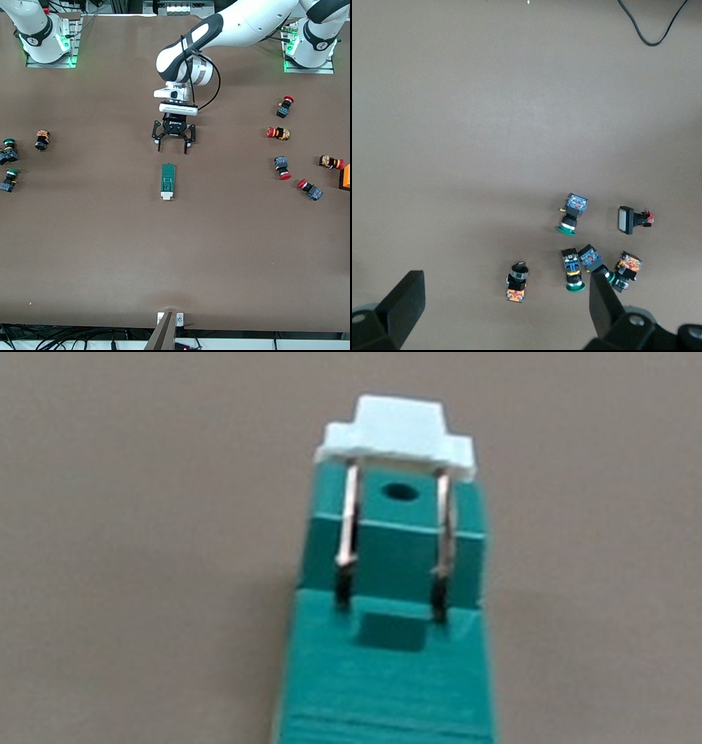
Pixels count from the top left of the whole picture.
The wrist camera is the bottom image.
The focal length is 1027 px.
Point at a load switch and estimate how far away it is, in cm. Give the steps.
Pixel: (386, 701)
Opposite edges: (286, 652), (493, 683)
Apparent span = √((493 − 286)² + (683 − 652)²) = 209 px
Physical span ≈ 4.2 cm
Depth = focal length × physical span / apparent span = 1027 × 4.2 / 209 = 20.6 cm
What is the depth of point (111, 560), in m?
0.276
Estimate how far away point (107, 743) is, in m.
0.220
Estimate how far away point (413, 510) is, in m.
0.229
